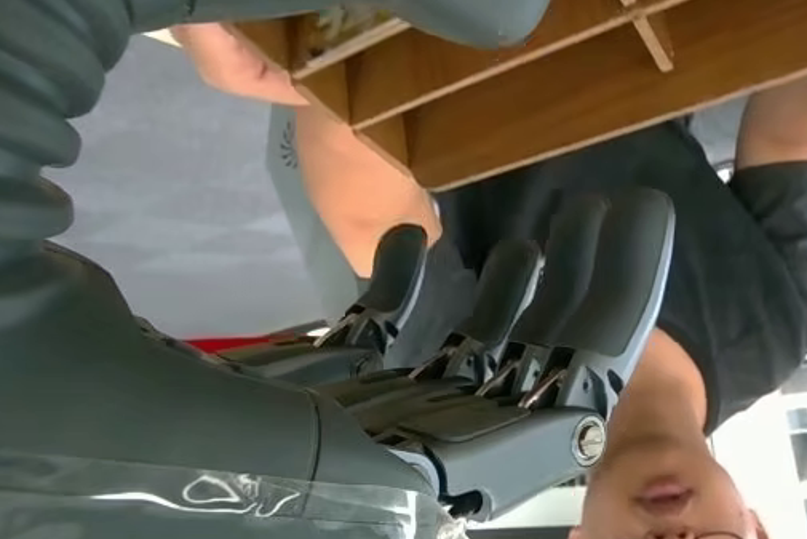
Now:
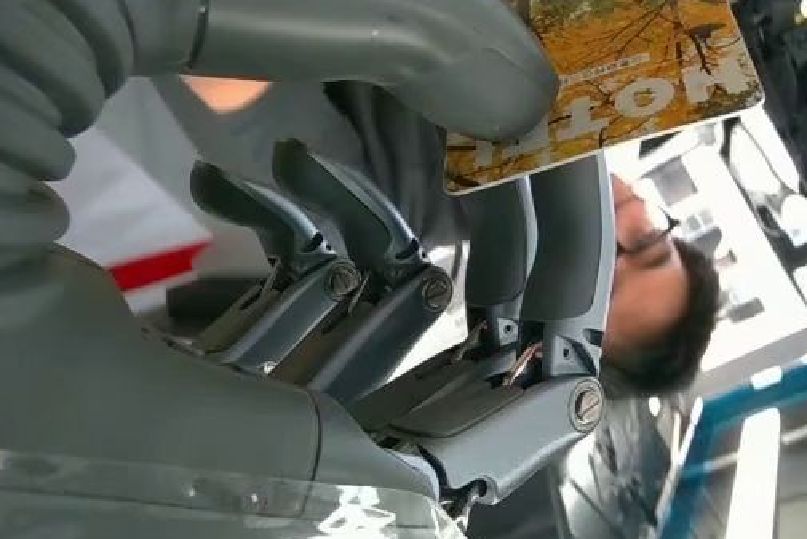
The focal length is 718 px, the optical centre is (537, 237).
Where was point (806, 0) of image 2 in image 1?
out of view
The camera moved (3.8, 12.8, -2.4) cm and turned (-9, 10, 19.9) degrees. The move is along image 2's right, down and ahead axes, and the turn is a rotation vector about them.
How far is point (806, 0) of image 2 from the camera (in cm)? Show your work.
In image 1: out of view, so can't triangulate
Estimated depth ≈ 178.5 cm
